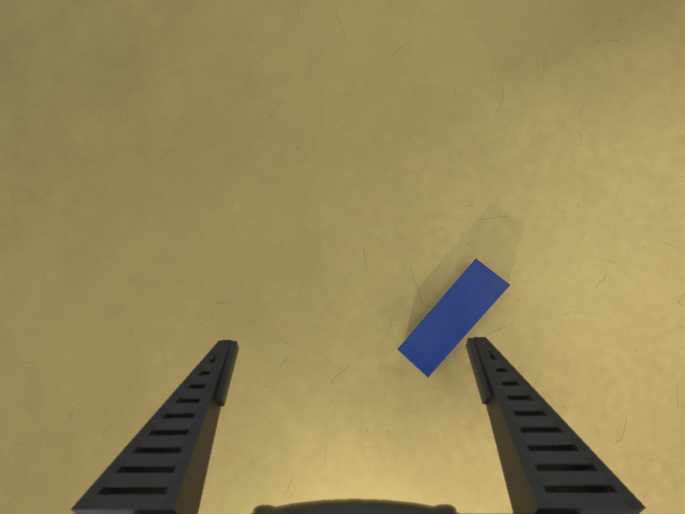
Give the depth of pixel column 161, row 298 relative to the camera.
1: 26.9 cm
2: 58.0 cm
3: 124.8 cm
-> 1
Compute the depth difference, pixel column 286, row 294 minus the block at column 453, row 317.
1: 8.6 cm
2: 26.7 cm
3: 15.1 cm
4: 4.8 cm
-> 4
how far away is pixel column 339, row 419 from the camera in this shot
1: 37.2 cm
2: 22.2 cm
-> 2
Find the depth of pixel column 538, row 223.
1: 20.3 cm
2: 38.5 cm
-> 1
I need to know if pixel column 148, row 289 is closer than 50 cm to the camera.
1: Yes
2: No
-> 1
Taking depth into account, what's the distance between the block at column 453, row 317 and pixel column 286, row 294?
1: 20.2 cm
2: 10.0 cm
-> 2
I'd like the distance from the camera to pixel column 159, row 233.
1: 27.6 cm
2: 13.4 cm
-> 1
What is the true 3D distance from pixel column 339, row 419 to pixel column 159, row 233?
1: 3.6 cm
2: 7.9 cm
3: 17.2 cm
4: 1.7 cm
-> 3
